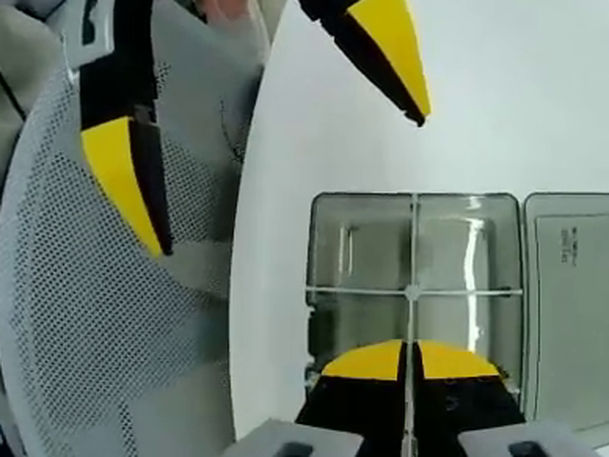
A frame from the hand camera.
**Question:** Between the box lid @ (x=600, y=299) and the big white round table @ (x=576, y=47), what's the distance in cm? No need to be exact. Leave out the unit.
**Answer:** 23

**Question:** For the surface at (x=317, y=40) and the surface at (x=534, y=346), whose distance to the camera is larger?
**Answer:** surface at (x=317, y=40)

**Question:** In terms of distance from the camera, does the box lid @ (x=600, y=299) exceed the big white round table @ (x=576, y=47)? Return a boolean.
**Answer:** false

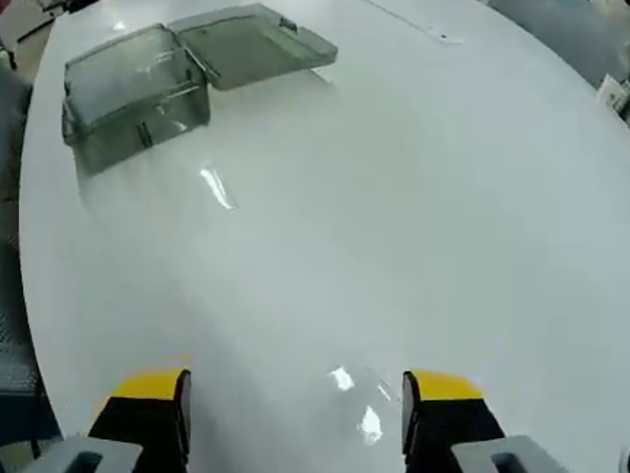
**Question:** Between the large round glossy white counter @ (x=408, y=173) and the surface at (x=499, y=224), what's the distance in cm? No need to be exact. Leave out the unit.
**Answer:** 9

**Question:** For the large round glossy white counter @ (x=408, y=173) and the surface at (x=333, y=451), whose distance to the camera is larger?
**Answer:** large round glossy white counter @ (x=408, y=173)

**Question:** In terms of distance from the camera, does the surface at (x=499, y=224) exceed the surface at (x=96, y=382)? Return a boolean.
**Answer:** true

